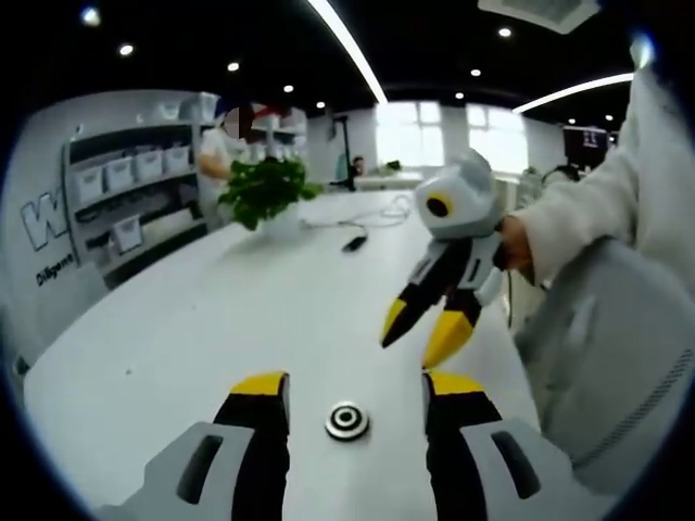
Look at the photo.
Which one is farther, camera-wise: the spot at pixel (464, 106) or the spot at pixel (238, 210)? spot at pixel (464, 106)
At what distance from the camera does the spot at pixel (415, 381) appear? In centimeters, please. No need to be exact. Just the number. 24
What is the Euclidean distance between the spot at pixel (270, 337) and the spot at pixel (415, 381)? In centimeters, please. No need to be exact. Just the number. 22
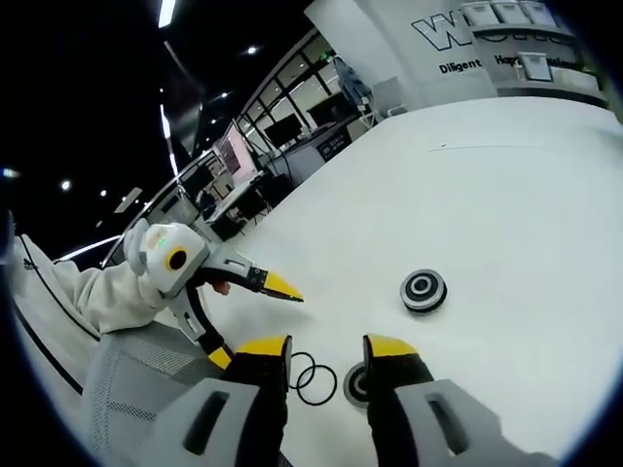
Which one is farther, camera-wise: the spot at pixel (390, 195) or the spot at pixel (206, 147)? spot at pixel (206, 147)
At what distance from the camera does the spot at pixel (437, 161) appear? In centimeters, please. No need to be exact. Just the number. 35
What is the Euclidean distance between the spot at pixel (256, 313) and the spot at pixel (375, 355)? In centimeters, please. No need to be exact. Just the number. 26
